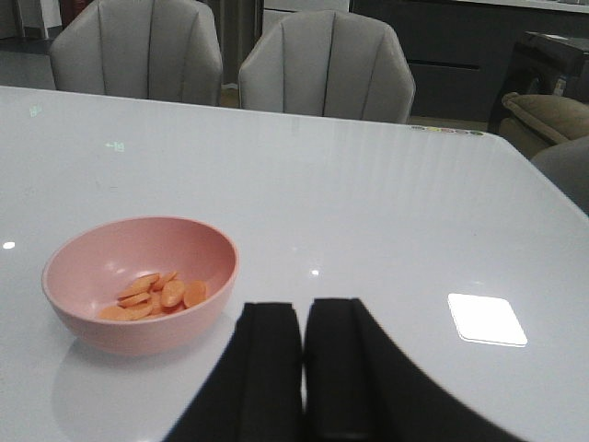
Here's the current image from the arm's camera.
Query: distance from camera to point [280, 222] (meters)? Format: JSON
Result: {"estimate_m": 0.520}
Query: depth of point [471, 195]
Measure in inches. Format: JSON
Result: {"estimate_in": 24.8}
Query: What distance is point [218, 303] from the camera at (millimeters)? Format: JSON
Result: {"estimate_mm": 317}
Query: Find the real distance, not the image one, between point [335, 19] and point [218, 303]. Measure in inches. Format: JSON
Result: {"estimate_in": 46.2}
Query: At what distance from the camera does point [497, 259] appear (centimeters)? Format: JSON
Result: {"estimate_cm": 49.0}
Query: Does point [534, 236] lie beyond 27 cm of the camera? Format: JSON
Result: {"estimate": true}
